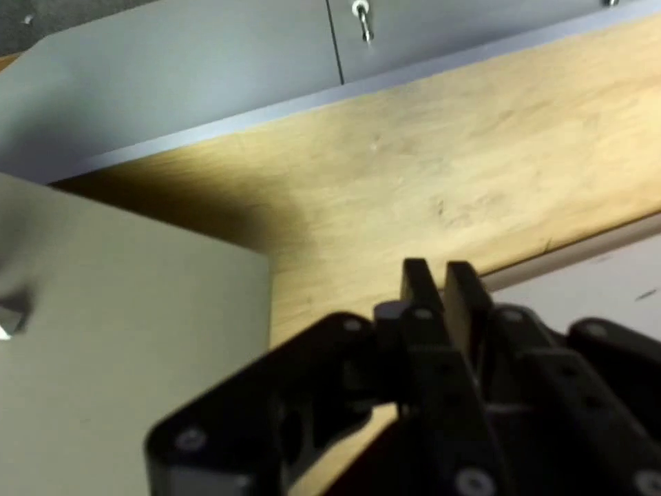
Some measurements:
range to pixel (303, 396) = 10 centimeters
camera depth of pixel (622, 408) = 9 centimeters
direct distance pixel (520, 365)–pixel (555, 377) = 1 centimeter
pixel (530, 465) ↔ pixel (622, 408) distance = 2 centimeters
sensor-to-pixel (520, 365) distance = 10 centimeters
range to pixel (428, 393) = 9 centimeters
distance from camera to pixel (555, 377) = 10 centimeters
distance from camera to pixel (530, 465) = 8 centimeters
